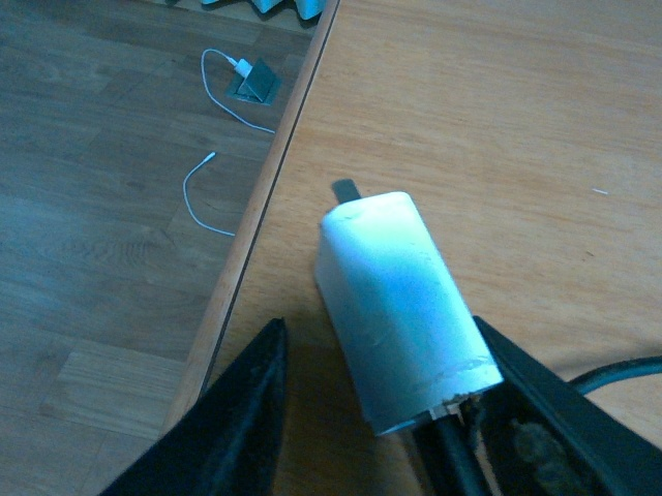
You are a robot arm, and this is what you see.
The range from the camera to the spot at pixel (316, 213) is 14.0 centimetres.
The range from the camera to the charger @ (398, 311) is 8.4 centimetres.
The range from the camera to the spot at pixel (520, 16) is 24.9 centimetres.
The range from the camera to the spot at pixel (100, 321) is 64.2 centimetres.
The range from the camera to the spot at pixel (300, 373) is 10.8 centimetres.
